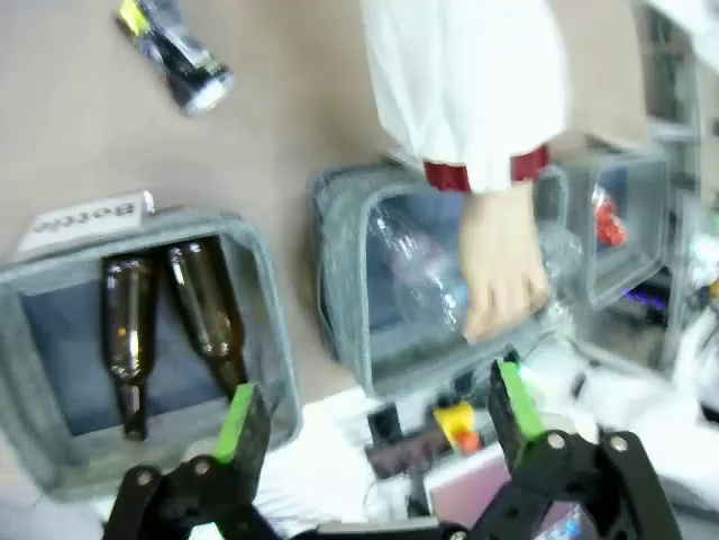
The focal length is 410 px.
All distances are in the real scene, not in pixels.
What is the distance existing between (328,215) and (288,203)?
59mm

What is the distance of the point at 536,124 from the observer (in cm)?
23.9

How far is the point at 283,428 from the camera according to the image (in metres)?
0.381

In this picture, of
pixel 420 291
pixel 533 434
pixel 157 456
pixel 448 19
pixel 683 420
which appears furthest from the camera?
pixel 683 420

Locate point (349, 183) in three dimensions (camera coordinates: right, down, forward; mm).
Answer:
(-8, -82, 357)

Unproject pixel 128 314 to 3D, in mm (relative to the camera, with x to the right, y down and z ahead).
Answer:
(-194, 32, 305)

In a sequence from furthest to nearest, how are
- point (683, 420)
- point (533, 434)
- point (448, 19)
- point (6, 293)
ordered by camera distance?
point (683, 420)
point (6, 293)
point (448, 19)
point (533, 434)

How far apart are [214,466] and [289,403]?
0.989ft

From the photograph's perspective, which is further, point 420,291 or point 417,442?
point 417,442

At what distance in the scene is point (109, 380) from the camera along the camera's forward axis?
0.348m

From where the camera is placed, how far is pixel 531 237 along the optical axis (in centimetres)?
32.5

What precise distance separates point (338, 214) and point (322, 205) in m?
0.045

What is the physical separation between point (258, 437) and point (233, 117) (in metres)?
0.318

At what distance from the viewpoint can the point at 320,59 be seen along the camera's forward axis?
1.226ft

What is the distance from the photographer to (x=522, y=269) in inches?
13.09

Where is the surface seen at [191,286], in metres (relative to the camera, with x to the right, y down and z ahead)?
(-0.144, 0.009, 0.331)

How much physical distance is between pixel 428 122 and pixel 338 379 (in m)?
0.327

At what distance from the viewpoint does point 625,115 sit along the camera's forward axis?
0.622 m

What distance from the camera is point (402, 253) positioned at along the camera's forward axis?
0.433m

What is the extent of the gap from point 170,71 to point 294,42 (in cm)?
13.6

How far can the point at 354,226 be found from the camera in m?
0.322
